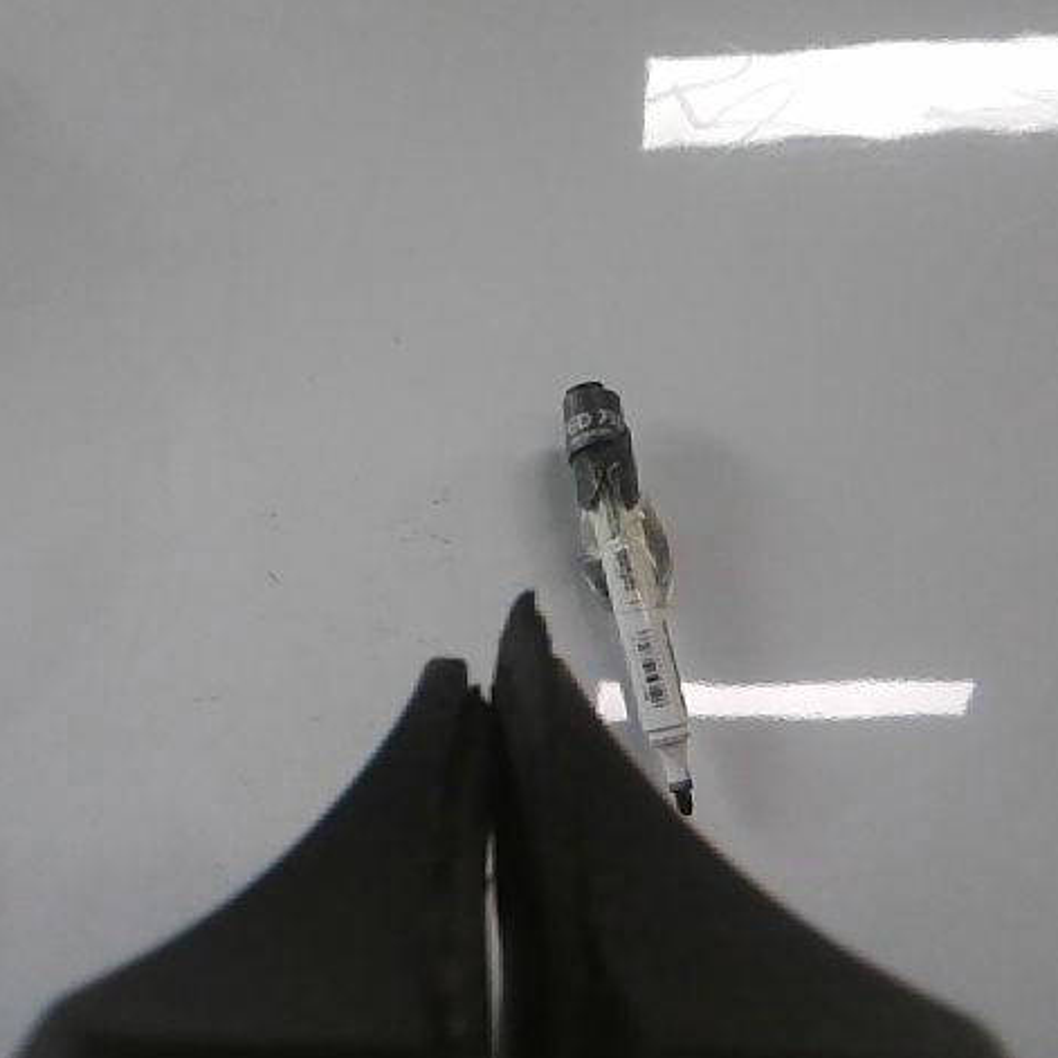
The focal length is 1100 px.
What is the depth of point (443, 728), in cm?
9.4
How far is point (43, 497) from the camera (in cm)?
38.2
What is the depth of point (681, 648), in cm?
36.3
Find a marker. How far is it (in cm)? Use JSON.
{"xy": [621, 533], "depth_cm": 34.8}
